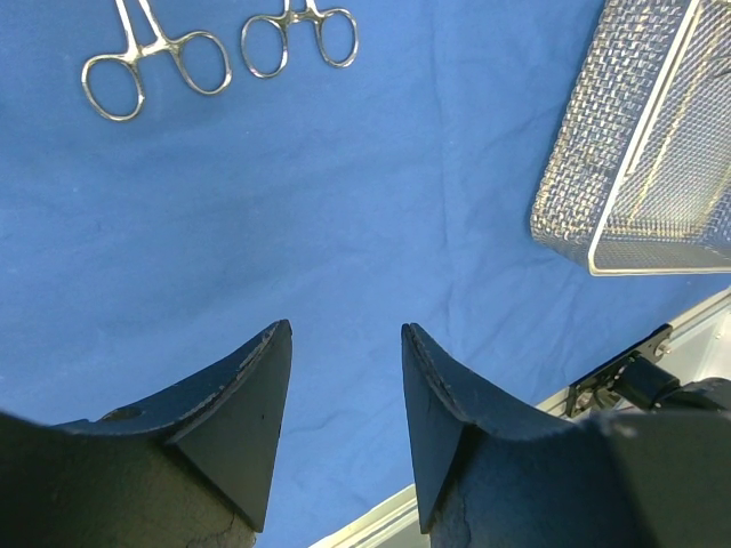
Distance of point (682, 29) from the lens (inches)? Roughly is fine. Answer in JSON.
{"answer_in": 10}
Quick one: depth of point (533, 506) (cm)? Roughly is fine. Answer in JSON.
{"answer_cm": 4}
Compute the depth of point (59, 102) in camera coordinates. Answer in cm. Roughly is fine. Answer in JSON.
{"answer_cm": 19}
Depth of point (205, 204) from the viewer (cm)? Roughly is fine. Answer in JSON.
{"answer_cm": 24}
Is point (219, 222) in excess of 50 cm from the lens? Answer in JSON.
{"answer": false}
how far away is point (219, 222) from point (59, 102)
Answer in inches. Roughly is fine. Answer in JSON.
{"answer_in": 3}
